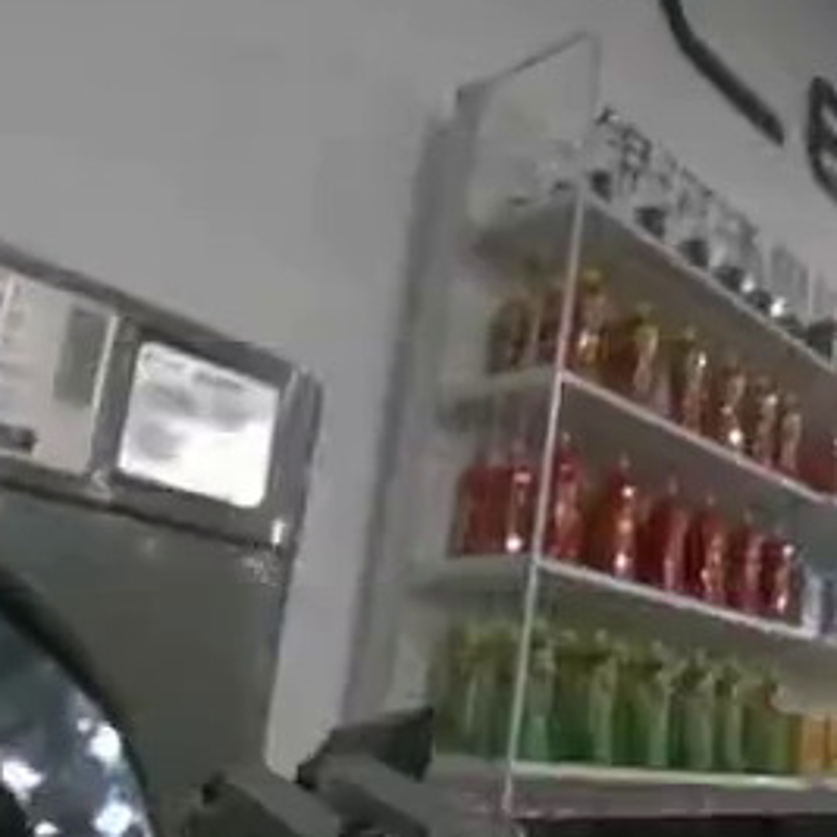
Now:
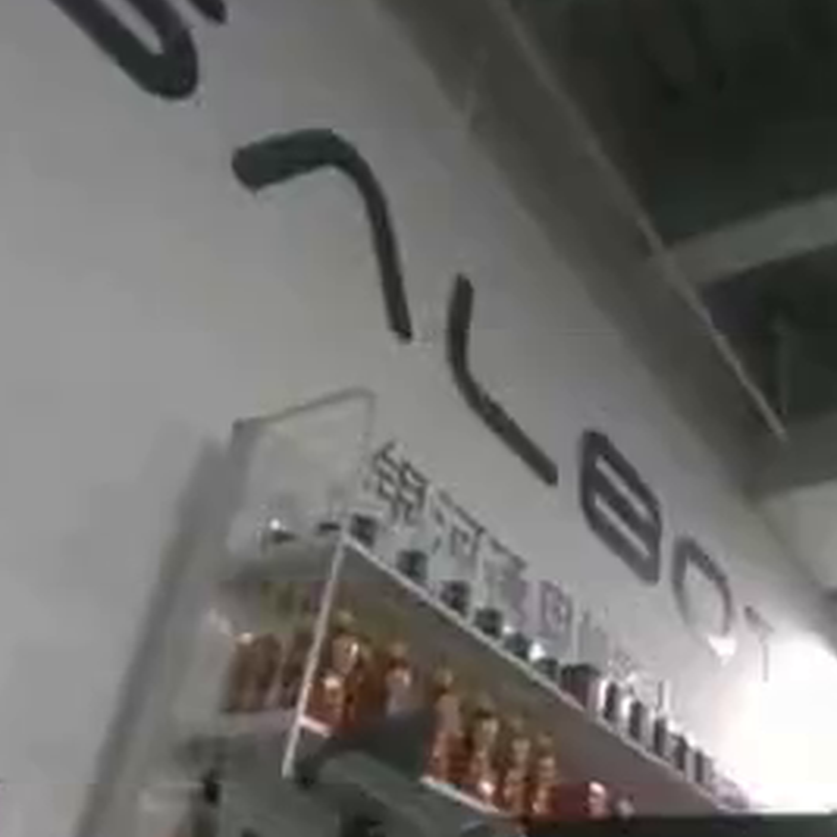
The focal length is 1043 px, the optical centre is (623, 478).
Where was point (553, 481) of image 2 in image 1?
[779, 137]
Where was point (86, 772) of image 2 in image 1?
[374, 432]
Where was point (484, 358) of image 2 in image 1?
[696, 4]
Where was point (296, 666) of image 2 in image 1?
[551, 323]
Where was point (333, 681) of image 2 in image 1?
[586, 339]
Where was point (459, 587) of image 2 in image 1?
[697, 244]
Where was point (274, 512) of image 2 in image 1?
[508, 177]
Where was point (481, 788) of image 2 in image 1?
[728, 438]
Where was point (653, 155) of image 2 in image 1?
out of view
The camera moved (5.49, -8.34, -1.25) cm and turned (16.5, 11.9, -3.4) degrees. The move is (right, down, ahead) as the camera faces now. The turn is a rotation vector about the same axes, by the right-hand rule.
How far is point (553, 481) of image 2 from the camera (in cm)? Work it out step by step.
In image 1: (779, 137)
Lens distortion: small
With the camera's turn undone = (779, 137) rotated by (-16.5, -11.9, 3.4) degrees = (568, 454)
Parallax in y = 454 − 481 = -27 px
Pixels from centre = 454 − 478 = -24 px
Depth = (focal length × move down − pixels from centre × move ahead) / parallax = (1043 × (-8.34) − (-24) × (-1.25)) / (-27) = (-8698.62 − 30) / (-27) = -8728.62 / (-27) = 323.3 cm
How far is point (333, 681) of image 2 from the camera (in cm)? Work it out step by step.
In image 1: (586, 339)
Lens distortion: small
With the camera's turn undone = (586, 339) rotated by (-16.5, -11.9, 3.4) degrees = (362, 634)
Parallax in y = 634 − 681 = -47 px
Pixels from centre = 634 − 478 = 156 px
Depth = (focal length × move down − pixels from centre × move ahead) / parallax = (1043 × (-8.34) − 156 × (-1.25)) / (-47) = (-8698.62 − (-195)) / (-47) = -8503.62 / (-47) = 180.9 cm
